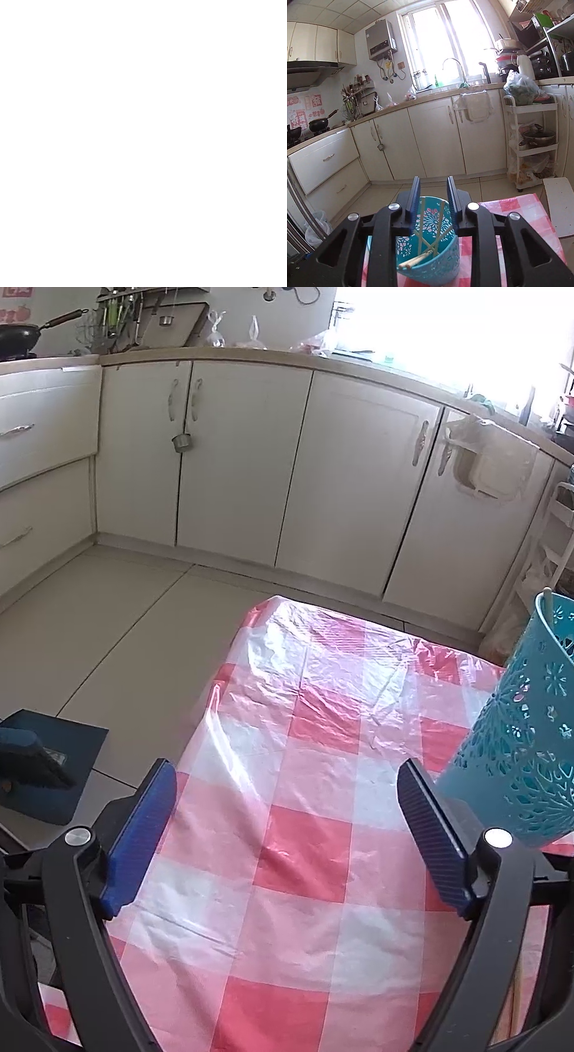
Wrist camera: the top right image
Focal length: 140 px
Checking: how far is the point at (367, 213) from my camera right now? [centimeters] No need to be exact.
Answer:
102 centimeters
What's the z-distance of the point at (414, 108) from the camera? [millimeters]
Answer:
1077 millimeters
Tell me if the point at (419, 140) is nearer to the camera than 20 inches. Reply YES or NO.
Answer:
NO
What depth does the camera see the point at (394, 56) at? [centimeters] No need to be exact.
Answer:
145 centimeters
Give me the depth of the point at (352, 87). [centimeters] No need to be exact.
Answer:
161 centimeters
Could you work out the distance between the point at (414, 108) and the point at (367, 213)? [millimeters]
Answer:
1020 millimeters
